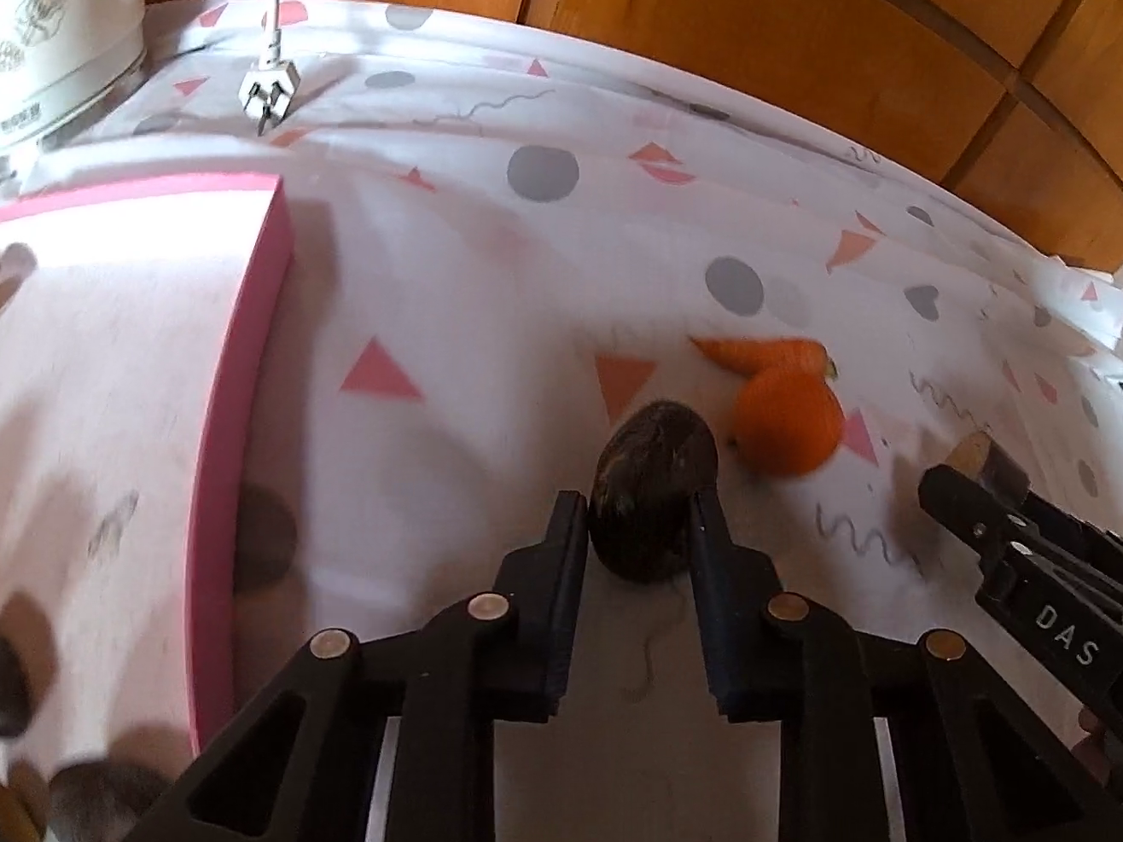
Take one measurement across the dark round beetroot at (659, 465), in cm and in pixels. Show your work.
True size ≈ 4.7 cm
Opposite edges: (618, 576), (683, 403)
Size in pixels = √((683 − 618)² + (576 − 403)²) = 185 px
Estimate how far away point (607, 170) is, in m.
0.218
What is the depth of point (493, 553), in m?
0.127
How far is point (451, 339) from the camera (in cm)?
16.2
